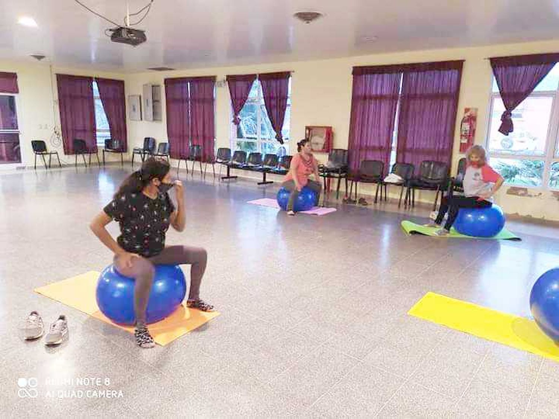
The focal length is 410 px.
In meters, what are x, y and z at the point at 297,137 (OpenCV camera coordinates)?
(0.39, -1.52, 8.74)

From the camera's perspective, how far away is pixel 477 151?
471 cm

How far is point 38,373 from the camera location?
217 centimetres

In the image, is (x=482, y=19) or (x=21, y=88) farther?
(x=21, y=88)

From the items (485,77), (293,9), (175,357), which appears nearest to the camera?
(175,357)

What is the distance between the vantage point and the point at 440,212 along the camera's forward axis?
528 cm

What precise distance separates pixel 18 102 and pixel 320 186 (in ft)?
26.7

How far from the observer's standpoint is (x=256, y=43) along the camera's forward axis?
21.7 ft

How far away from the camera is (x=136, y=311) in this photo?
2465mm

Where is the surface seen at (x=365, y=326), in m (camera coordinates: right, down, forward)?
(0.58, 0.79, 2.78)

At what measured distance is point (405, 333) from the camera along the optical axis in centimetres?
270

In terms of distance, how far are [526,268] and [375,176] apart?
3519 millimetres

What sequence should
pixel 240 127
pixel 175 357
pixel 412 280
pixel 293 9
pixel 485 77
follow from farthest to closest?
pixel 240 127, pixel 485 77, pixel 293 9, pixel 412 280, pixel 175 357

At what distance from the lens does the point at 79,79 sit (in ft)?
35.6

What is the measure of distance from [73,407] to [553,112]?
6.74m

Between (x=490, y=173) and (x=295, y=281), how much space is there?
280 centimetres

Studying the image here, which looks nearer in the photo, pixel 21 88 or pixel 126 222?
pixel 126 222

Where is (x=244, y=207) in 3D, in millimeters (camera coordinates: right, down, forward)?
(-548, -29, 6453)

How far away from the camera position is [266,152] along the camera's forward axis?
9.51m

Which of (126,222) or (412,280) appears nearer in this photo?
(126,222)

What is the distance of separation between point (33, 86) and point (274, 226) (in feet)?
27.3

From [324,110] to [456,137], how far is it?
2612mm

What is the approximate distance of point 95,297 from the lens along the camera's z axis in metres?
2.70
